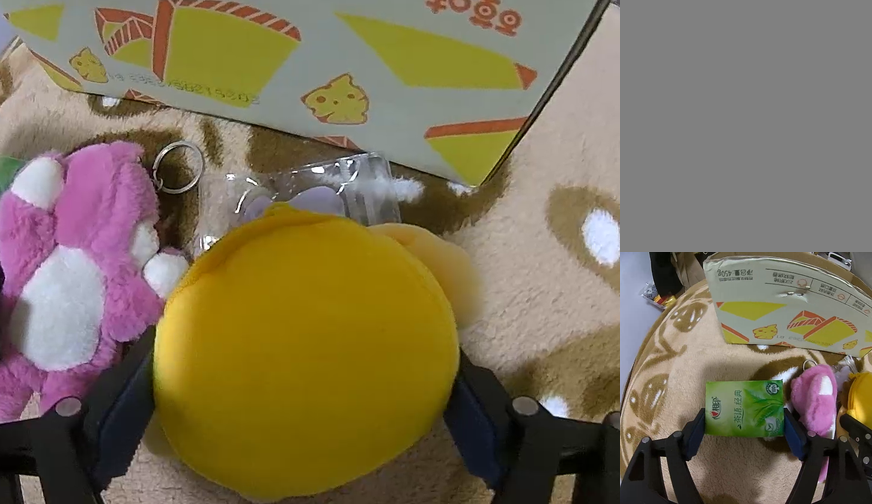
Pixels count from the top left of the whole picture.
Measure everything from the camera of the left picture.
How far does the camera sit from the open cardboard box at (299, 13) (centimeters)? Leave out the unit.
8.9

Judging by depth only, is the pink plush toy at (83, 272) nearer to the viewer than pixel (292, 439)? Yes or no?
no

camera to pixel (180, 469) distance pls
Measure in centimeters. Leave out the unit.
11.6

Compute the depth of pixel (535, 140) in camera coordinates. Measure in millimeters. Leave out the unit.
150

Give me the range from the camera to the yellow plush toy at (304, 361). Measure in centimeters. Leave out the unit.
8.6

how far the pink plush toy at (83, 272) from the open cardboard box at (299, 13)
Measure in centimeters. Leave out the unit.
10.5

